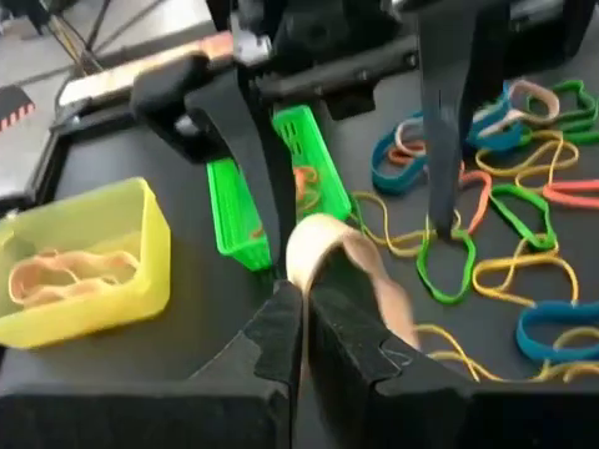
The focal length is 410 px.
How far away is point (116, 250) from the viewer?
1.383 ft

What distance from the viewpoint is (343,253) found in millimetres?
110

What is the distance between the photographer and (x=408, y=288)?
336mm

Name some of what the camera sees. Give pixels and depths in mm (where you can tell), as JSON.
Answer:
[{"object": "green mesh basket", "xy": [327, 187]}, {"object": "yellow basket", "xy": [70, 267], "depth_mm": 396}]

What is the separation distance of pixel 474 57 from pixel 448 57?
1.1cm

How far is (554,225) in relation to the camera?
1.129ft

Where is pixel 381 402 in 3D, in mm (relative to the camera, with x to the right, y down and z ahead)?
(11, 24, 55)

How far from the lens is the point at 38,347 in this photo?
374 mm

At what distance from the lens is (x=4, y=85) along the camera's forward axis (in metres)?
2.72

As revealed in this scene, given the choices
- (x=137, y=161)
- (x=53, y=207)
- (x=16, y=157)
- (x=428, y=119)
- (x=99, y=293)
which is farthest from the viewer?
(x=16, y=157)

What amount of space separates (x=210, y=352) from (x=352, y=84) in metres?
0.25

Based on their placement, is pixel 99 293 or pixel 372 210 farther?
pixel 372 210

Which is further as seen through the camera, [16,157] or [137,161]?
[16,157]

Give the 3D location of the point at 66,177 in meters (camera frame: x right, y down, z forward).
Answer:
(-0.319, -0.064, 0.528)

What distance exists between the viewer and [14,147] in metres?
2.20

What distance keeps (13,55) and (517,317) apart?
3911 millimetres

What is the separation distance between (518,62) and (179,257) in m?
0.33

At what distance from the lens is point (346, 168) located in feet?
1.41
